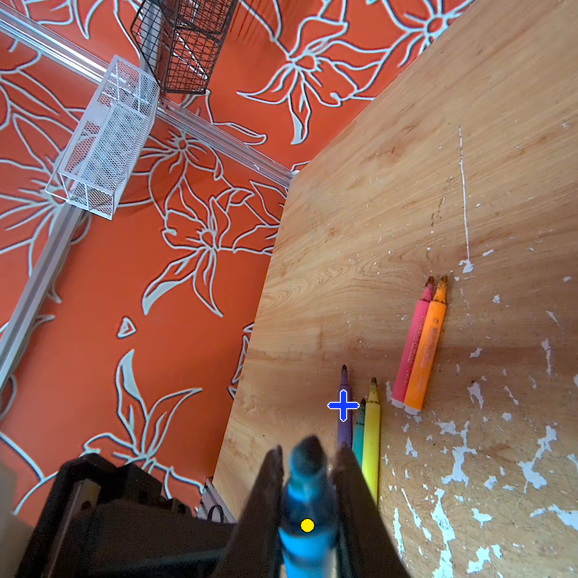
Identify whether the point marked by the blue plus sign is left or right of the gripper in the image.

right

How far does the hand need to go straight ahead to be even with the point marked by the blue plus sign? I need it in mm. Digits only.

211

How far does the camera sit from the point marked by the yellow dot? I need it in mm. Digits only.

65

